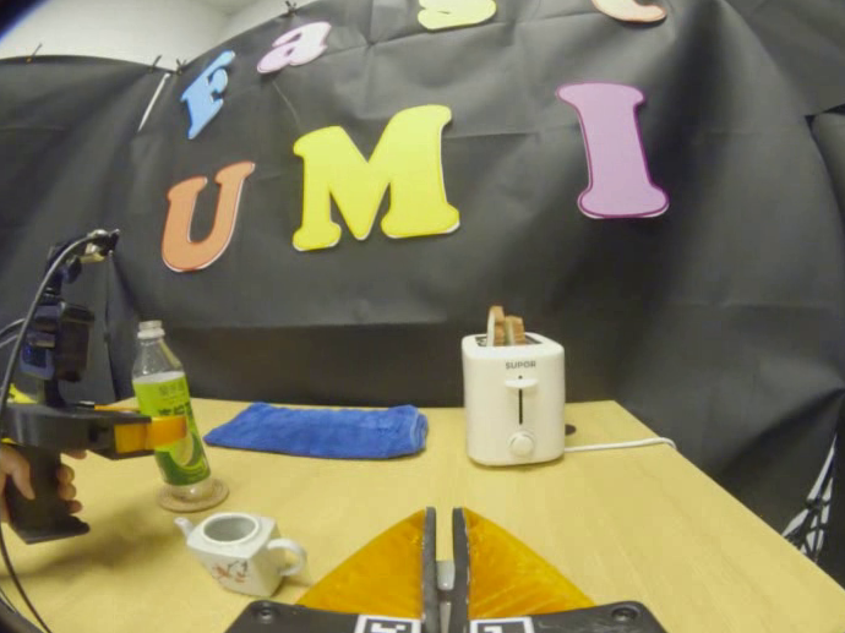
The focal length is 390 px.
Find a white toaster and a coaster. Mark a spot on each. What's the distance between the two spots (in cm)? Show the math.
White toaster: pixel (514, 375), depth ≈ 44.0 cm
Coaster: pixel (172, 500), depth ≈ 32.1 cm
Offset in the image plane ≈ 42.4 cm
Depth offset = 44.0 - 32.1 = 11.9 cm
Distance = √(offset in the image plane² + depth offset²) = √(42.4² + 11.9²) = 44.0 cm
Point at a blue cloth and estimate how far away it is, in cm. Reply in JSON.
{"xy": [276, 430], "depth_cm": 56.0}
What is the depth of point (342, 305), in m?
0.717
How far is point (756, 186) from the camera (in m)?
0.476
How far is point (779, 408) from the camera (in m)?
0.483
